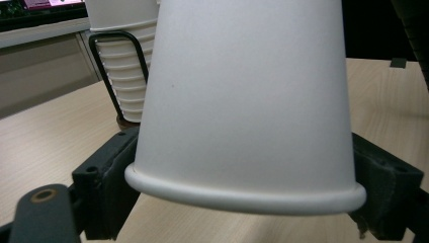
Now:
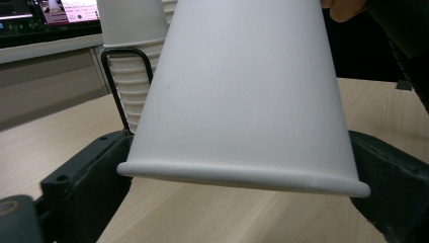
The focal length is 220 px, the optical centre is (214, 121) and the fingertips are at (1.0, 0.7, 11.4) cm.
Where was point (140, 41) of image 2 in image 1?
[129, 23]
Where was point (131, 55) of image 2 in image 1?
[120, 38]
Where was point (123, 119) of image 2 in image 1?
[116, 107]
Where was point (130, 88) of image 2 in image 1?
[121, 74]
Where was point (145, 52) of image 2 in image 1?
[135, 35]
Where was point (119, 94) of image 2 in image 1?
[111, 81]
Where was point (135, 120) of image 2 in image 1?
[128, 108]
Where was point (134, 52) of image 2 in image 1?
[123, 35]
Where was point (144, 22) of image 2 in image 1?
[132, 3]
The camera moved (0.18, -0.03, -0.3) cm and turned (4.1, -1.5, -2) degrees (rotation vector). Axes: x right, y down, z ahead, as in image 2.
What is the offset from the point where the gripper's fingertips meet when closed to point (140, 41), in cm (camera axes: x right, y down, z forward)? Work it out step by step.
Match in image 1: (129, 23)
Lens distortion: small
With the camera's turn undone = (129, 23) rotated by (-4.1, 1.5, 2) degrees = (141, 39)
Parallax in y = 39 - 41 = -2 px, too small to triangulate
Estimated depth: about 24.8 cm
Right of the camera = (x - centre x) * depth / focal length = (140 - 214) * 24.8 / 220 = -8.3 cm
Down from the camera = (y - centre y) * depth / focal length = (41 - 121) * 24.8 / 220 = -9.0 cm
Offset = (right, down, depth) - fingertips = (-8.3, -9.0, 24.8) - (1.0, 0.7, 11.4) = (-9.3, -9.7, 13.4) cm
Would the fingertips close on that exact spot? no
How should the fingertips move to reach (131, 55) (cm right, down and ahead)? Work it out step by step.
Match in image 1: (120, 38)
Lens distortion: small
With the camera's turn undone = (120, 38) rotated by (-4.1, 1.5, 2) degrees = (131, 53)
Parallax in y = 53 - 55 = -2 px, too small to triangulate
Estimated depth: about 25.2 cm
Right of the camera: about -9.6 cm
Down from the camera: about -7.7 cm
Offset = (right, down, depth) - fingertips = (-9.6, -7.7, 25.2) - (1.0, 0.7, 11.4) = (-10.6, -8.4, 13.8) cm
Would the fingertips close on that exact spot? no
